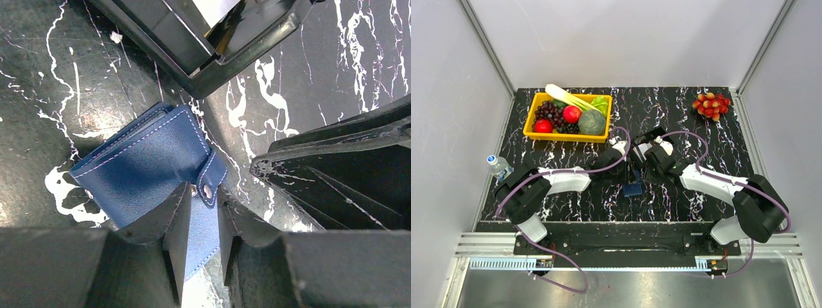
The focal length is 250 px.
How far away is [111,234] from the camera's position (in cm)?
3.5

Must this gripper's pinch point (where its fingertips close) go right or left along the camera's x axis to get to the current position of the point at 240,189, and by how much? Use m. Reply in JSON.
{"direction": "right", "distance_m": 0.031}

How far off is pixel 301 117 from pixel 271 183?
0.12m

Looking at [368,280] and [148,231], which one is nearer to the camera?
[368,280]

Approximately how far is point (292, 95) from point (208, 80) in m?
0.12

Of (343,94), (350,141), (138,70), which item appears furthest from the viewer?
(343,94)

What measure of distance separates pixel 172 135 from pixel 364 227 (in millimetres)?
111

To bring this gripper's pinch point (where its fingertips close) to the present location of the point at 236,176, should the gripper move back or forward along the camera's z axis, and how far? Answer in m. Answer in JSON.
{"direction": "forward", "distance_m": 0.059}

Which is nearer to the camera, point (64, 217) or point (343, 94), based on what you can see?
point (64, 217)

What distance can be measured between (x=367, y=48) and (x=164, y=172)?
0.28 m

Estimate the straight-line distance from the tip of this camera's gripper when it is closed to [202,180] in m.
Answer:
0.01

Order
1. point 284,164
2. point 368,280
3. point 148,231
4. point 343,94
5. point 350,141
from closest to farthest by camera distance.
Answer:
point 368,280
point 148,231
point 350,141
point 284,164
point 343,94

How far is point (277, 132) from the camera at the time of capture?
226mm

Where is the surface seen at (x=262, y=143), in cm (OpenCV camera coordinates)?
(4.9, -1.2, 21.8)

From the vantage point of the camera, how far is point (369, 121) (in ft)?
0.41

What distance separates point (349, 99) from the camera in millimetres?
280

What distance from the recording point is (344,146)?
108mm

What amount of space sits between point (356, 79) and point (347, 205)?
224 mm

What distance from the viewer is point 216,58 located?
131mm

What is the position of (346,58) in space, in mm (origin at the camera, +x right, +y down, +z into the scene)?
(152, -106, 267)

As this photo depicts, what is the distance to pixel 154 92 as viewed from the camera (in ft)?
0.53

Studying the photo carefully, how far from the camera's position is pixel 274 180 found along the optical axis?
14.3 cm

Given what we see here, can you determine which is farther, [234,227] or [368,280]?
[234,227]

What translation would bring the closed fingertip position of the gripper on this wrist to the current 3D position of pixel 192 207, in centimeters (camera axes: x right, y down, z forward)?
(-0.7, 1.5, 1.6)

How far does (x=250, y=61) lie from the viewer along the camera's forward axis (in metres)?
0.13

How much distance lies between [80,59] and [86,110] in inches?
1.11

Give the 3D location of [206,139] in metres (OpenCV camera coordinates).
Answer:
(0.000, -0.013, 0.188)
